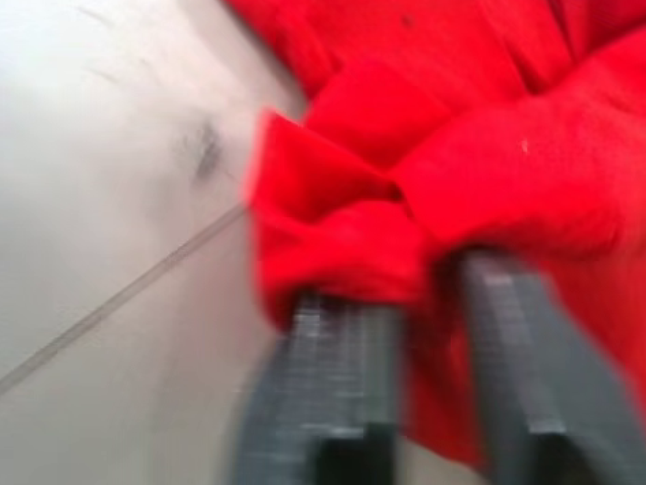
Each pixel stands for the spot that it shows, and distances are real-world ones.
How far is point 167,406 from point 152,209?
0.116 ft

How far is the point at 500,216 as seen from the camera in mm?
83

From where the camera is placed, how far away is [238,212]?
0.355 ft

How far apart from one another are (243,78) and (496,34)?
92 millimetres

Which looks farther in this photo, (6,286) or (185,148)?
(185,148)

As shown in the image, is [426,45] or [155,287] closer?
[155,287]

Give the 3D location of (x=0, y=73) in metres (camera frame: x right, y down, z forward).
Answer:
(-0.056, -0.030, 0.097)

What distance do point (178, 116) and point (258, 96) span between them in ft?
0.066

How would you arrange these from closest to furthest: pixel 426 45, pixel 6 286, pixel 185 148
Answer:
pixel 6 286 → pixel 185 148 → pixel 426 45

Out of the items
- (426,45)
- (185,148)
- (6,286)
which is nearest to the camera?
(6,286)

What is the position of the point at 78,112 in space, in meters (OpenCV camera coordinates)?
(-0.045, -0.024, 0.102)

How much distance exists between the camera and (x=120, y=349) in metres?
0.090

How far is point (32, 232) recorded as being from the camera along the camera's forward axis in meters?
0.091

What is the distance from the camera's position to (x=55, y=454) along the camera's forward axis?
0.081 meters

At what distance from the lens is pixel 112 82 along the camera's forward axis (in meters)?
0.108

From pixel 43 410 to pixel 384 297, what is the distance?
0.054m

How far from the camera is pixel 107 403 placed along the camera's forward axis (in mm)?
86

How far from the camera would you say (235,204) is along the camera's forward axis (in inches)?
4.29

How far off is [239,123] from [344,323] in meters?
0.064

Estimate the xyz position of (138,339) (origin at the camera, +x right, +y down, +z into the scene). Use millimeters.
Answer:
(-30, 16, 92)

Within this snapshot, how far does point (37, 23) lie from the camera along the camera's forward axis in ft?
0.341

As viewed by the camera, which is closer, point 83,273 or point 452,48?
point 83,273

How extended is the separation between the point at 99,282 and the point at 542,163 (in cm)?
8.1
